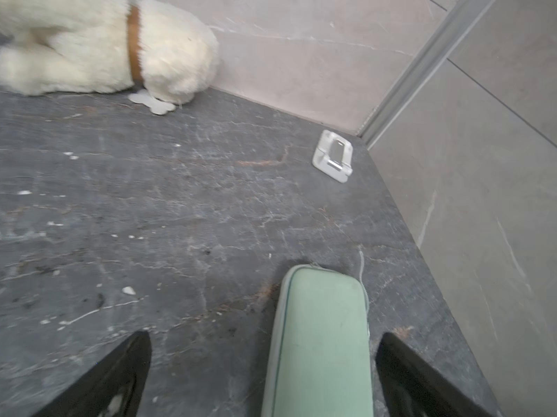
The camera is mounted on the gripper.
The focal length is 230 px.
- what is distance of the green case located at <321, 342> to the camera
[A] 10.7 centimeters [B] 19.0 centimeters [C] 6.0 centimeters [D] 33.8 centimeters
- [B]
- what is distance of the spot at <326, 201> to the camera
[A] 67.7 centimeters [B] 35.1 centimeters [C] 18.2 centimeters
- [B]
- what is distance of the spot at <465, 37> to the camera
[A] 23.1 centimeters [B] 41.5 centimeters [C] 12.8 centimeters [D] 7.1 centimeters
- [B]
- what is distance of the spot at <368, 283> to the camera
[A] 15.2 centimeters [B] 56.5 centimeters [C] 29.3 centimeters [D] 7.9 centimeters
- [C]
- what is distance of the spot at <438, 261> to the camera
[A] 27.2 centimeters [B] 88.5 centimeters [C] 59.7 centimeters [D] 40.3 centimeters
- [D]
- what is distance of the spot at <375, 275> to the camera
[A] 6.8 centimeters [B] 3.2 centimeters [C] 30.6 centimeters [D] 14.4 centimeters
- [C]
